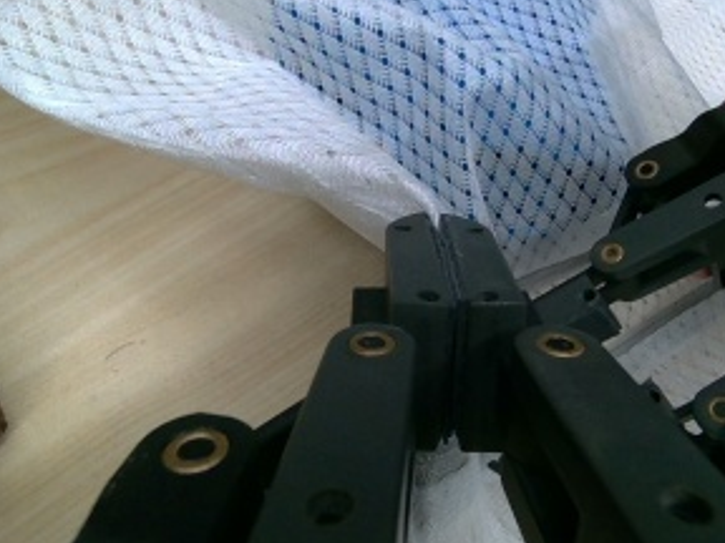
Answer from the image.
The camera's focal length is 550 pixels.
Q1. Looking at this photo, what's the depth of pixel 205,217, in centimeters? Reply in plain English.
A1. Seen from the camera, pixel 205,217 lies at a depth of 19 cm.

Q2. What is the distance between the camera and pixel 207,189, in centimeters? Reply in plain English.
A2. Pixel 207,189 has a depth from the camera of 20 cm.

Q3. Depth reading at pixel 396,370, in centimeters? Reply in plain English.
A3. Pixel 396,370 lies at roughly 7 cm from the camera.

Q4. How far off is pixel 298,21 from pixel 396,370, in centimeters? Reply in plain English.
A4. The actual distance between pixel 396,370 and pixel 298,21 is close to 12 cm.

Q5. Depth to pixel 693,257, please. In centimeters, please. Reply in plain English.
A5. Pixel 693,257 lies at roughly 12 cm from the camera.

Q6. Which is at less depth: pixel 298,21 or pixel 552,491? Reply in plain English.
A6. Of pixel 298,21 and pixel 552,491, the one in front from the camera's view is pixel 552,491.

